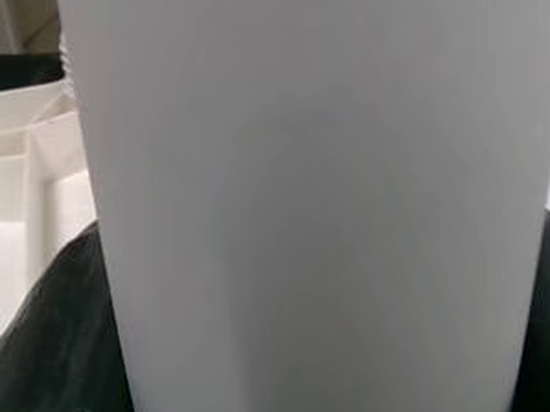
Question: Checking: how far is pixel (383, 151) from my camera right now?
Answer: 0.053 m or so.

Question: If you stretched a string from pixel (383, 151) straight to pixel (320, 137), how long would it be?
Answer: Looks like 0.005 m.

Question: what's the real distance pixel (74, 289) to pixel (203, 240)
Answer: The distance is about 0.018 m.

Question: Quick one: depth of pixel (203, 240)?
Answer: The camera is 0.054 m from pixel (203, 240).

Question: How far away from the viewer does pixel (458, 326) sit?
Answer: About 0.056 m from the camera.

